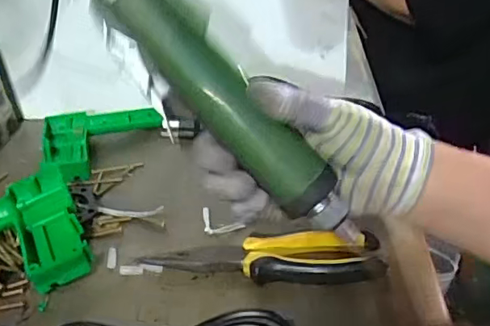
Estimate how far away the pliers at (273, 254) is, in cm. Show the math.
Edge pixels: (135, 260), (380, 260)
Physical span parallel to the image plane ≈ 19.6 cm
Span in pixels = 380 - 135 = 245 px
Focal length ≈ 520 px
Distance from the camera = focal length * physical span / span in pixels = 520 * 19.6 / 245 = 41.6 cm
